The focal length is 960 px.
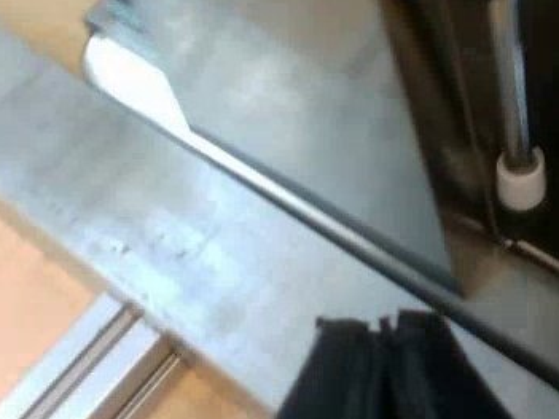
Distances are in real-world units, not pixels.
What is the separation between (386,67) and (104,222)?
133 mm

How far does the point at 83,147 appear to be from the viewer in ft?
1.115

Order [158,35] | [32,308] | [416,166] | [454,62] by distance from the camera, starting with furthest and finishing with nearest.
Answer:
[32,308], [158,35], [416,166], [454,62]

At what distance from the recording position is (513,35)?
0.212 meters

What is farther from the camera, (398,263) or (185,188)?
(185,188)

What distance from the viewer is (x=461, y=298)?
0.894 ft

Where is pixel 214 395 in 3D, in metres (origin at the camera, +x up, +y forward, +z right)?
(-0.063, 0.333, -0.022)

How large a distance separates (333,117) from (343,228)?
0.047 meters

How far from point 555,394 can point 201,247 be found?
0.116 metres

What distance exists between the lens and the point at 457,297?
0.273 metres

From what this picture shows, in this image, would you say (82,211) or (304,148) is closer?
(304,148)

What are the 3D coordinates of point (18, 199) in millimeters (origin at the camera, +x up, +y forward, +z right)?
(3, 335, -87)

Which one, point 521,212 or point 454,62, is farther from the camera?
point 521,212

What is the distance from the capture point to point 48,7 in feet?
1.410

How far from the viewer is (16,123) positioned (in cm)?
35.4

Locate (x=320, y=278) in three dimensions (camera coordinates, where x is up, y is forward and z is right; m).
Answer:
(-0.020, 0.288, 0.012)

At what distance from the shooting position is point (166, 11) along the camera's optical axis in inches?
11.57

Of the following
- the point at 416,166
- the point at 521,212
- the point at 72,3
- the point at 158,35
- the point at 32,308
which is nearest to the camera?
the point at 416,166

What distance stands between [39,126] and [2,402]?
9.6 centimetres

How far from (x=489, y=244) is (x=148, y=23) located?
0.130 m

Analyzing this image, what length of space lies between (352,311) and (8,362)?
5.67 inches

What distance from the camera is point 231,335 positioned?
0.937 feet

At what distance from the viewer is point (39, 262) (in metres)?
0.380
